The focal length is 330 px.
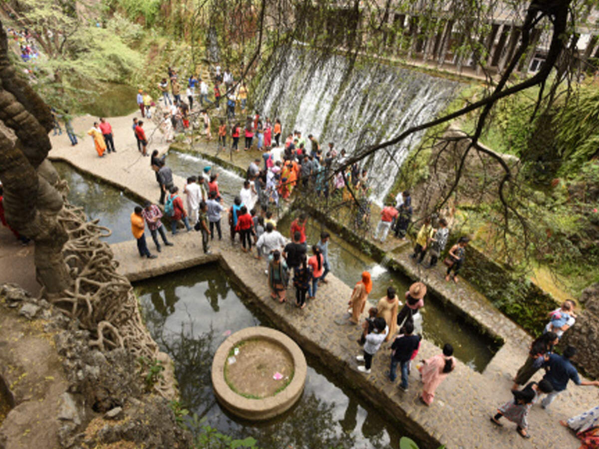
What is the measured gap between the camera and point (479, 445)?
493cm

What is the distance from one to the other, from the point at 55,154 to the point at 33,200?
11.3m

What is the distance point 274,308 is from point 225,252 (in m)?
2.18

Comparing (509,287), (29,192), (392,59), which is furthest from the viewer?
(392,59)

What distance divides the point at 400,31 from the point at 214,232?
726cm

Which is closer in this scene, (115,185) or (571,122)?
(571,122)

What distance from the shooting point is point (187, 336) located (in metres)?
6.64

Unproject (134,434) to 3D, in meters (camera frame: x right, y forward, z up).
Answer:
(-1.41, 2.84, -1.80)

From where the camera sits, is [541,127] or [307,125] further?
[307,125]

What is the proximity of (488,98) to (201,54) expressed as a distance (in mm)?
2241

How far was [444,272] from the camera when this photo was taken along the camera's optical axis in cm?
862

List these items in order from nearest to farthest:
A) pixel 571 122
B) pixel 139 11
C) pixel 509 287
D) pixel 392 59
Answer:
pixel 509 287, pixel 571 122, pixel 392 59, pixel 139 11

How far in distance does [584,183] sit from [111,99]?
22282mm

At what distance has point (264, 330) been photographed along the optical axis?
20.6 feet

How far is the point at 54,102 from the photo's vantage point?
10797mm

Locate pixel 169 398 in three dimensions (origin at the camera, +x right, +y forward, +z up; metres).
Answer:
(-2.01, 5.12, -2.70)

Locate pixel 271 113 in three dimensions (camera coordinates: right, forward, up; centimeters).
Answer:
(-25, 298, 100)

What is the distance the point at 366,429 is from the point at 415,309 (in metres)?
2.19

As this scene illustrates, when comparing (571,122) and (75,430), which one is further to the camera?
(571,122)

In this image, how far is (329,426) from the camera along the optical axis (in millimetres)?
5441

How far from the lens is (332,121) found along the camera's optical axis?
1160cm

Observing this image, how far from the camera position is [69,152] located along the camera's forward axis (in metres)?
12.7

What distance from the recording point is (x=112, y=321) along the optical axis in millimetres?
5223
